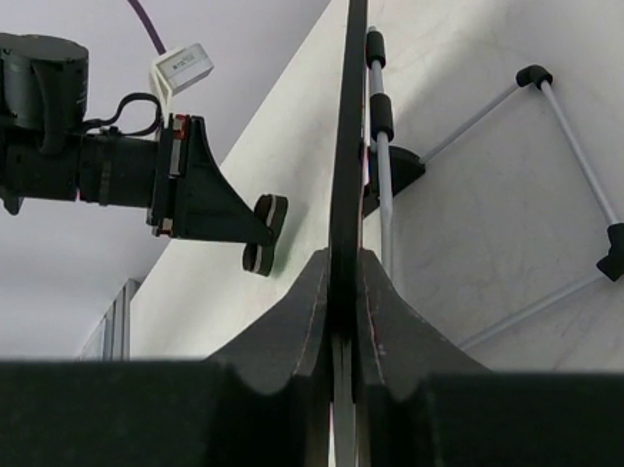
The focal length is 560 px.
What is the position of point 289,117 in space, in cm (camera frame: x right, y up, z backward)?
(-2.6, 13.7, -65.7)

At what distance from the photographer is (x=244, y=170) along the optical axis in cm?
69.5

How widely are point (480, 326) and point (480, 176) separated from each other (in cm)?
9.8

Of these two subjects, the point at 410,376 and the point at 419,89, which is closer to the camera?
the point at 410,376

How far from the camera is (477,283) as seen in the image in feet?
0.985

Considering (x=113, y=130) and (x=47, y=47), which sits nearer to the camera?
(x=47, y=47)

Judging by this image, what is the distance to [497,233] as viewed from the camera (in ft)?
0.999

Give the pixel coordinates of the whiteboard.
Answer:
[359,63]

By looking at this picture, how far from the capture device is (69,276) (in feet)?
2.815

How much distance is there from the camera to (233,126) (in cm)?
81.2

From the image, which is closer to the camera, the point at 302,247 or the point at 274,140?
the point at 302,247

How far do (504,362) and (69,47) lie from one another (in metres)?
0.356

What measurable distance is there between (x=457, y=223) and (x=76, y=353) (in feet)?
2.531

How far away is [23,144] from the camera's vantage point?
0.401 m

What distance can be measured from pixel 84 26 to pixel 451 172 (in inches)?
21.94

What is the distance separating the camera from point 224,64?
2.524ft

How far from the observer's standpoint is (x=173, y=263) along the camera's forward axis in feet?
2.509

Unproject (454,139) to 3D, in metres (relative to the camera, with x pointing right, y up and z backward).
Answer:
(0.098, 0.065, -0.373)
